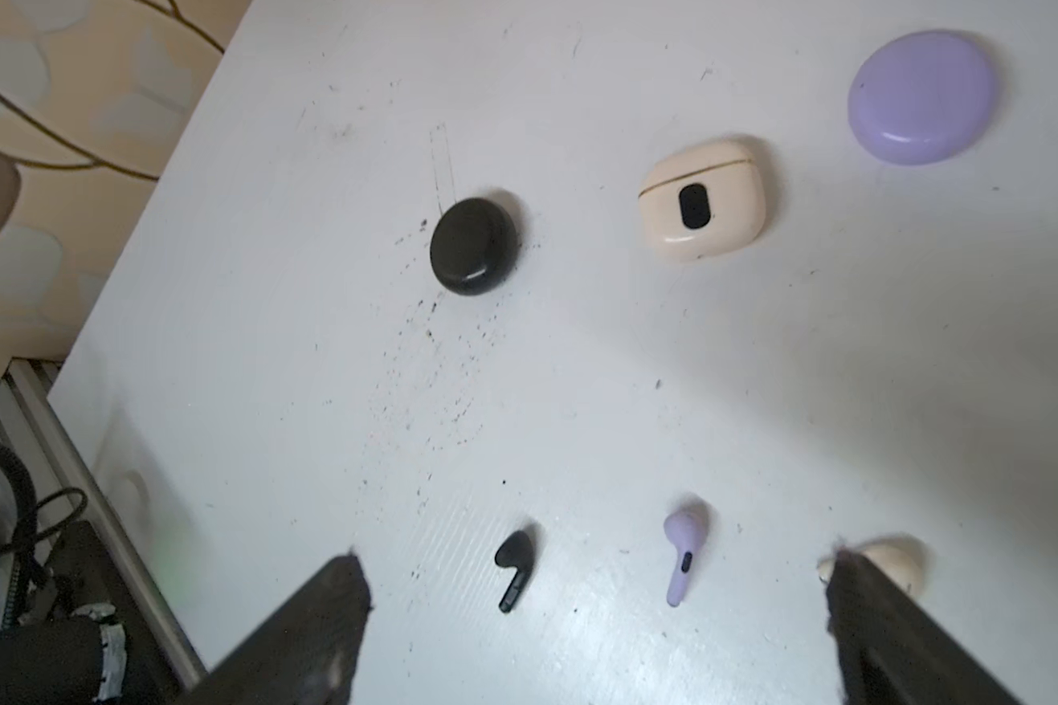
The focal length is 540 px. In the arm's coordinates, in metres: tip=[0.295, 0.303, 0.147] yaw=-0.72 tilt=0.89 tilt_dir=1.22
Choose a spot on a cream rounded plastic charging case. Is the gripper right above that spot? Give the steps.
Cream rounded plastic charging case: at (702, 199)
Where the gripper would land: (731, 531)
Offset right in the image ~ 0.004 m
Offset up in the image ~ 0.120 m
Image right, in the arm's axes = (cos(yaw), sin(yaw)) = (cos(-0.72), sin(-0.72)) = (0.752, -0.659)
Image up, in the arm's axes = (-sin(yaw), cos(yaw)) = (0.659, 0.752)
Move = offset right * image right + offset up * image up = 0.004 * (0.752, -0.659) + 0.120 * (0.659, 0.752) = (0.082, 0.088) m
Target = tip + move = (0.295, 0.303) + (0.082, 0.088) = (0.377, 0.391) m
Distance to move = sqrt(0.082**2 + 0.088**2) = 0.120 m
Lined up (within 0.02 m)? 0.120 >= 0.02, so no
